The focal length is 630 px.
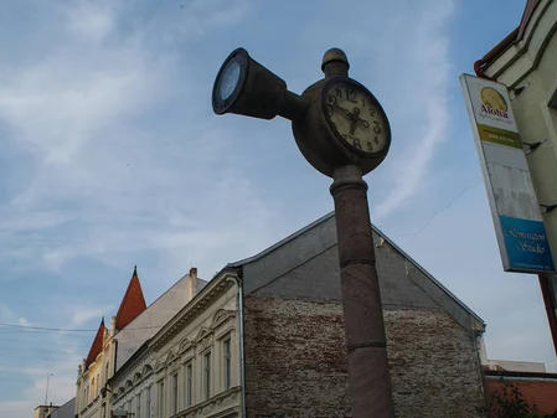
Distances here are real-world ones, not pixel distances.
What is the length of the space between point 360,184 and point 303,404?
13.6 metres

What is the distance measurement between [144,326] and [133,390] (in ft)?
20.4

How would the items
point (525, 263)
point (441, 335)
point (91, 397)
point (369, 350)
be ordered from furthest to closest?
point (91, 397)
point (441, 335)
point (525, 263)
point (369, 350)

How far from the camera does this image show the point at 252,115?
6.13 meters

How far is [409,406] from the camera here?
19832 mm

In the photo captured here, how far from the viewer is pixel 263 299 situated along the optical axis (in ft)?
63.9

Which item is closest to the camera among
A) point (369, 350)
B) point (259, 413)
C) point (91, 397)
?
point (369, 350)

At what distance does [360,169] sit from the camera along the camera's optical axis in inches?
249

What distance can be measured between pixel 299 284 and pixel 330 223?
107 inches

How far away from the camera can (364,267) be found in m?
5.72

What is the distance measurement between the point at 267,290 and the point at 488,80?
12.2 m

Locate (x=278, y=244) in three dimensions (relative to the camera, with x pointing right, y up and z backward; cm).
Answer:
(0, -116, -2043)

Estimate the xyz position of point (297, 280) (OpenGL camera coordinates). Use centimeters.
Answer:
(60, -231, -2027)

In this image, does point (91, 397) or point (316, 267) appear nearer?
point (316, 267)

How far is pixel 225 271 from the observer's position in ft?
63.9

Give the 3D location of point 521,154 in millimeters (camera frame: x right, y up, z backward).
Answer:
(3211, 721, -8277)

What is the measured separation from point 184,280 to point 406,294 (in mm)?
16937

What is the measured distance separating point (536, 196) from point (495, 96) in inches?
60.1

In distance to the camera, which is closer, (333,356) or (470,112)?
(470,112)

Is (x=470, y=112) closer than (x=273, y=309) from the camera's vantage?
Yes

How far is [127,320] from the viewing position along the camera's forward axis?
144 feet

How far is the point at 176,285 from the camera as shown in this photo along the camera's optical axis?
35.6m

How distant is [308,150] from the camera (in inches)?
249
